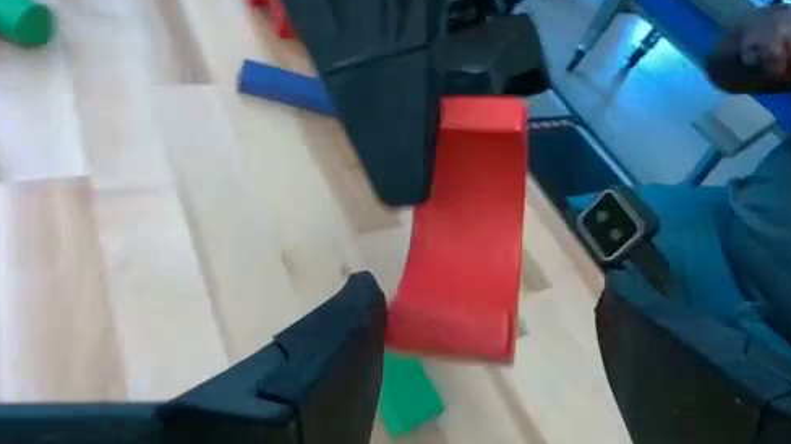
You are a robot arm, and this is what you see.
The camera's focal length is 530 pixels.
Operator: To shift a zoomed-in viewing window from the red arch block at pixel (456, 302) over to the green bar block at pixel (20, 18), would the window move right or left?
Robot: left
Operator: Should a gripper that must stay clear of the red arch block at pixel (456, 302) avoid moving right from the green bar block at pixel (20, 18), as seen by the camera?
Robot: yes
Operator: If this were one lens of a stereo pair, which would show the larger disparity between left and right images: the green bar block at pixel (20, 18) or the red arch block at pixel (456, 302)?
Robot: the red arch block
